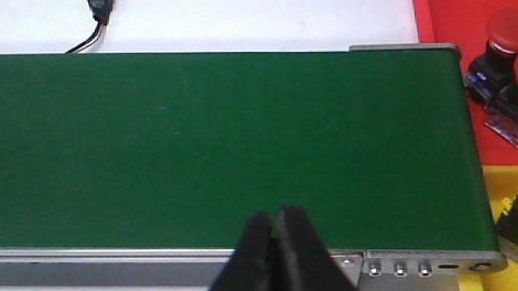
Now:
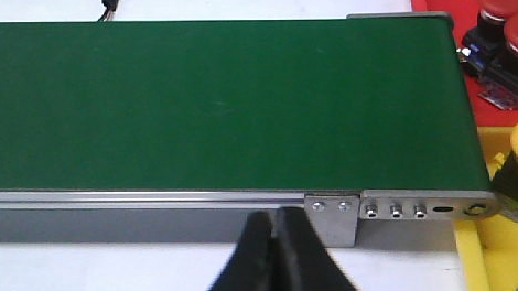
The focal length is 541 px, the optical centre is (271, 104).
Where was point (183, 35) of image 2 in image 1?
[178, 69]
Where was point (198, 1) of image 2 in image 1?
[194, 13]
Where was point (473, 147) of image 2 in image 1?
[481, 204]
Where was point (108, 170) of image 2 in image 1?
[103, 225]
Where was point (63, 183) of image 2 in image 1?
[57, 240]
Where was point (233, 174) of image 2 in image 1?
[232, 230]
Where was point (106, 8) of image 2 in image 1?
[97, 23]
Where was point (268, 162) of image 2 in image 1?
hidden
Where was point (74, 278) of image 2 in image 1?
out of view
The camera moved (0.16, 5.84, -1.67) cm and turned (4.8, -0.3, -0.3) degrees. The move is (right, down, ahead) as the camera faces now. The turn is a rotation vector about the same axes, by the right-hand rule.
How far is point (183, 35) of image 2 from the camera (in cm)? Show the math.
In image 1: (178, 69)
Lens distortion: small
With the camera's turn undone = (178, 69) rotated by (-4.8, 0.3, 0.3) degrees = (181, 114)
Parallax in y = 114 - 35 = 79 px
Pixels from centre = 114 - 104 = 10 px
Depth = (focal length * move down - pixels from centre * move ahead) / parallax = (541 * 5.84 - 10 * (-1.67)) / 79 = (3159.44 - (-16.7)) / 79 = 3176.14 / 79 = 40.2 cm
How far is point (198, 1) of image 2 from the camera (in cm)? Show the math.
In image 1: (194, 13)
Lens distortion: small
With the camera's turn undone = (194, 13) rotated by (-4.8, 0.3, 0.3) degrees = (198, 59)
Parallax in y = 59 - 1 = 58 px
Pixels from centre = 59 - 104 = -45 px
Depth = (focal length * move down - pixels from centre * move ahead) / parallax = (541 * 5.84 - (-45) * (-1.67)) / 58 = (3159.44 - 75.15) / 58 = 3084.29 / 58 = 53.2 cm
